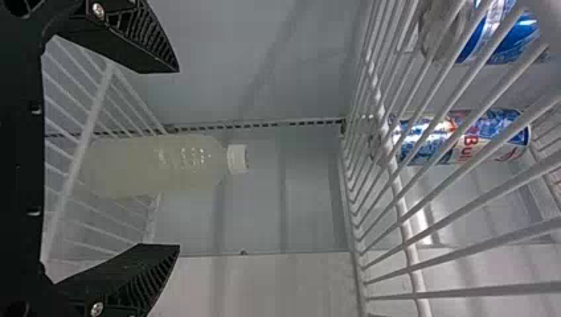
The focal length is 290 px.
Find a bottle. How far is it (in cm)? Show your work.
Location: (132, 167)
Opposite edges: (162, 137), (165, 191)
Apparent size = sqrt((165 - 162)**2 + (191 - 137)**2) = 54 px
Physical size ~ 5.2 cm
Depth = focal length * physical size / apparent size = 290 * 5.2 / 54 = 27.9 cm
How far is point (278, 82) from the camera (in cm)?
36.5
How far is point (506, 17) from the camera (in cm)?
9.3
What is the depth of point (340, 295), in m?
0.355
